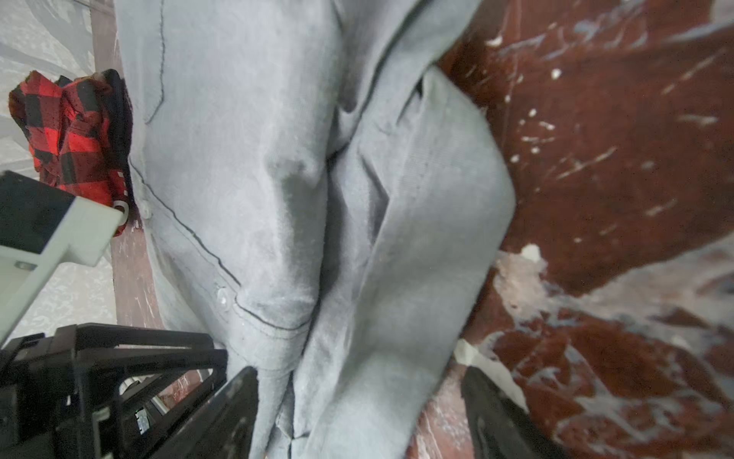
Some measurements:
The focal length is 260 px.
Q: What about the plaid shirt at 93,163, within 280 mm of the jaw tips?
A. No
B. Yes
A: A. No
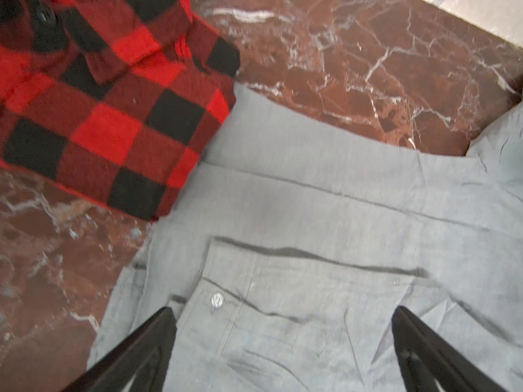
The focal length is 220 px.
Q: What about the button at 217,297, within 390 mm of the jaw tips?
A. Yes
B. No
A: A. Yes
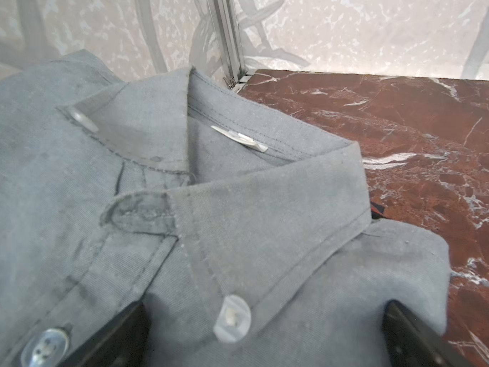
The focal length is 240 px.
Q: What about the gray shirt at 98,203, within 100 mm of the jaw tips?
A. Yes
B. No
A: A. Yes
